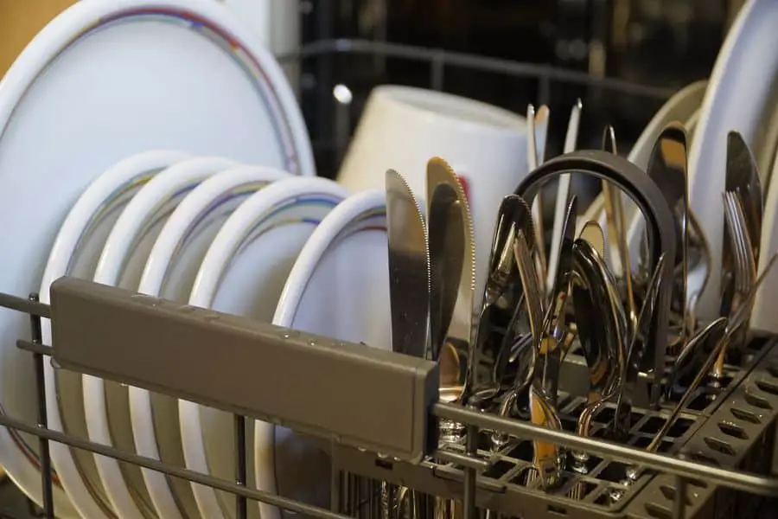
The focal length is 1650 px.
[request] The metal hoop on basket at (650,214), length end to end?
[reply] 0.127 meters.
[request] From the metal hoop on basket at (650,214), how far is the stainless steel utensil at (553,358)?
[reply] 0.085 meters.
[request] What width must the gripper clear to close on the white mug at (443,137)?
[reply] 0.070 meters.
[request] What distance separates the white plate at (643,155) from the camera?
[reply] 1.010 meters.
[request] I need the width of the metal hoop on basket at (650,214).
[reply] 0.068 meters.
[request] Please identify which of the knife at (679,206) and the white mug at (443,137) is nearest the camera.
[reply] The knife.
